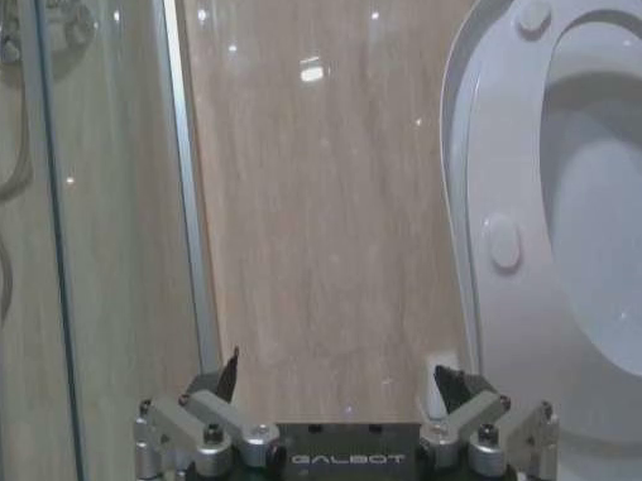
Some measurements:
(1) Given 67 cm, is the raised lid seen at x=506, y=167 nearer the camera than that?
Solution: Yes
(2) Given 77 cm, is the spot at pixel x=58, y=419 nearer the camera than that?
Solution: Yes
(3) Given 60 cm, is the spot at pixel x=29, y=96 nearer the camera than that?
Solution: Yes
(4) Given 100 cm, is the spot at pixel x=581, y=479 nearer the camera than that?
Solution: Yes
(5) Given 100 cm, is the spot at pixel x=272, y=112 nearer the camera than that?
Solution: Yes
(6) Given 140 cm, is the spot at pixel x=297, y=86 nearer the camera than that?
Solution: Yes
